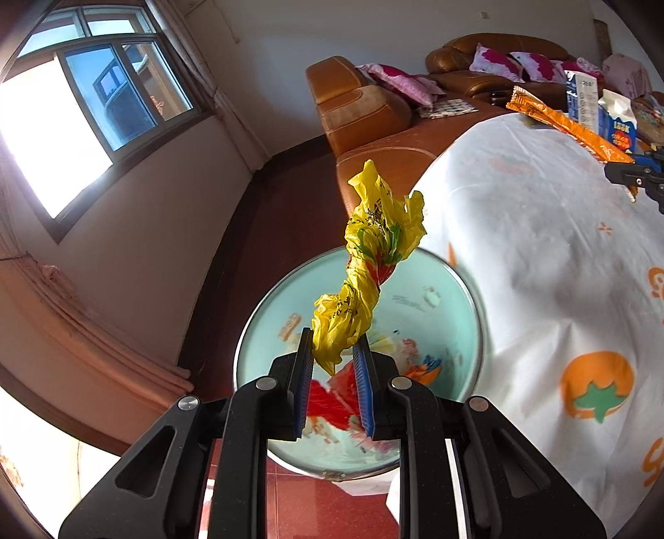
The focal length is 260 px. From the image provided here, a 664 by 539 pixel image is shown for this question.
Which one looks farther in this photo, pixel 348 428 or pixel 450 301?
pixel 348 428

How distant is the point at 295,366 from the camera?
8.8 cm

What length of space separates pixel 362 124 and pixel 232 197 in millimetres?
1298

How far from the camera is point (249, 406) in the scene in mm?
64

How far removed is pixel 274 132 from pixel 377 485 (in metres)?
2.785

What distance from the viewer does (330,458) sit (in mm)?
166

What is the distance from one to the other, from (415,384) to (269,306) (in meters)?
0.218

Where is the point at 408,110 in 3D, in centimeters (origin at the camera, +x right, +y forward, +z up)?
(38.9, 108.3, 83.2)

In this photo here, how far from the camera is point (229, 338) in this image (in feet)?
3.788

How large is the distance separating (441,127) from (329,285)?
1.035 m

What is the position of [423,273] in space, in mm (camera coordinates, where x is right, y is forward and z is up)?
(92, 249, -1)

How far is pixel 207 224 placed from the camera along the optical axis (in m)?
1.524

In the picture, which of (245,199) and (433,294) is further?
(245,199)

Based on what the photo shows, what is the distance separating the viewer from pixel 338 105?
1.028 m

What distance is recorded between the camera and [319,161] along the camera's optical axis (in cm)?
226.3

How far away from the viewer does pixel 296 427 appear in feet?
0.218

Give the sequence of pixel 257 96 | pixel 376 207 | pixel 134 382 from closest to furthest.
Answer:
pixel 376 207 → pixel 134 382 → pixel 257 96

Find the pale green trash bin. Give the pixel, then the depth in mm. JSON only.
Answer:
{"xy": [465, 299], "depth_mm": 185}

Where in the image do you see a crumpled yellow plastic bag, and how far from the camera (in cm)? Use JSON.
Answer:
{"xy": [369, 265], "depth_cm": 11.8}
